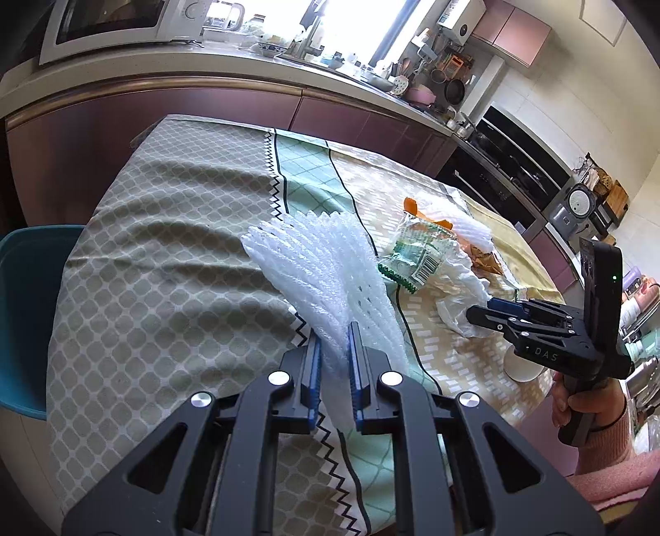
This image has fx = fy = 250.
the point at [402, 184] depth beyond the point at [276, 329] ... 259 millimeters
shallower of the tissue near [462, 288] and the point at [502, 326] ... the point at [502, 326]
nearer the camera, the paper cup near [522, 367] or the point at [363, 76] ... the paper cup near [522, 367]
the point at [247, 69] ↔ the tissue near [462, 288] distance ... 563 millimeters
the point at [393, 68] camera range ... 1315 millimeters
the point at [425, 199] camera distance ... 406 millimeters
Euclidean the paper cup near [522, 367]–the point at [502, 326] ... 72 millimeters
